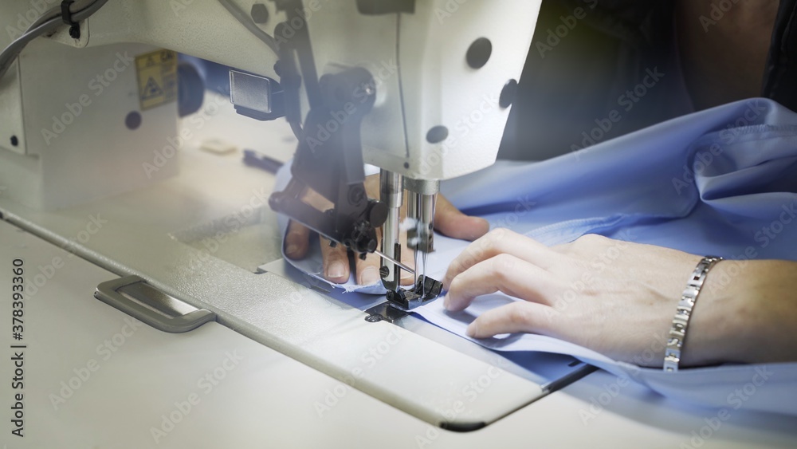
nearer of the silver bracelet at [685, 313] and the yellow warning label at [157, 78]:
silver bracelet
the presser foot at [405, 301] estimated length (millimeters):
44
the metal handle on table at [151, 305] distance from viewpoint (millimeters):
636
